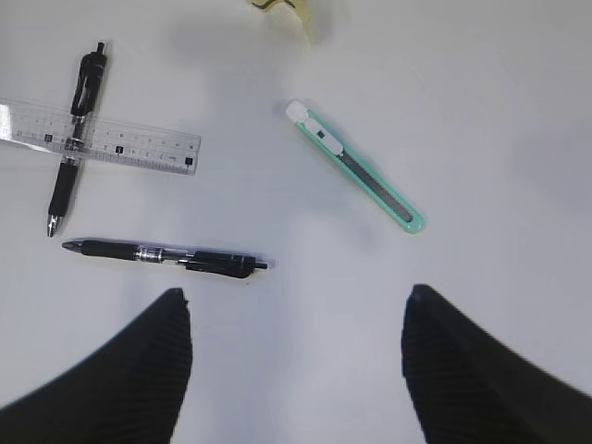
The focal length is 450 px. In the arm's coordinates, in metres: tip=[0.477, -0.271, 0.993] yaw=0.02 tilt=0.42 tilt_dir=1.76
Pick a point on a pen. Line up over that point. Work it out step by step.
Pen: pixel (235, 265)
Where the gripper would land: (309, 237)
Error right in the picture ≈ -0.051 m
Error up in the picture ≈ -0.020 m
Picture right, in the arm's axes = (cos(yaw), sin(yaw)) = (cos(0.02), sin(0.02)) = (1.000, 0.020)
Picture up, in the arm's axes = (-sin(yaw), cos(yaw)) = (-0.020, 1.000)
Move = error right × picture right + error up × picture up = -0.051 × (1.000, 0.020) + (-0.020) × (-0.020, 1.000) = (-0.051, -0.021) m
Goal = tip + move = (0.477, -0.271) + (-0.051, -0.021) = (0.426, -0.292) m
Length of the move = √((-0.051)² + (-0.021)²) = 0.055 m
Lined up before the move (within 0.02 m)? 0.055 ≥ 0.02, so no
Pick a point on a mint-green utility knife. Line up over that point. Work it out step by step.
Mint-green utility knife: pixel (307, 120)
Where the gripper would land: (309, 237)
Error right in the picture ≈ 0.000 m
Error up in the picture ≈ 0.082 m
Picture right, in the arm's axes = (cos(yaw), sin(yaw)) = (cos(0.02), sin(0.02)) = (1.000, 0.020)
Picture up, in the arm's axes = (-sin(yaw), cos(yaw)) = (-0.020, 1.000)
Move = error right × picture right + error up × picture up = 0.000 × (1.000, 0.020) + 0.082 × (-0.020, 1.000) = (-0.002, 0.082) m
Goal = tip + move = (0.477, -0.271) + (-0.002, 0.082) = (0.475, -0.189) m
Length of the move = √((-0.002)² + 0.082²) = 0.082 m
Lined up before the move (within 0.02 m)? 0.082 ≥ 0.02, so no
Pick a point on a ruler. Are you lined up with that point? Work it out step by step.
Ruler: pixel (30, 125)
Where the gripper would land: (309, 237)
Error right in the picture ≈ -0.208 m
Error up in the picture ≈ 0.082 m
Picture right, in the arm's axes = (cos(yaw), sin(yaw)) = (cos(0.02), sin(0.02)) = (1.000, 0.020)
Picture up, in the arm's axes = (-sin(yaw), cos(yaw)) = (-0.020, 1.000)
Move = error right × picture right + error up × picture up = -0.208 × (1.000, 0.020) + 0.082 × (-0.020, 1.000) = (-0.210, 0.078) m
Goal = tip + move = (0.477, -0.271) + (-0.210, 0.078) = (0.267, -0.193) m
Length of the move = √((-0.210)² + 0.078²) = 0.224 m
Lined up (within 0.02 m)? 0.224 ≥ 0.02, so no
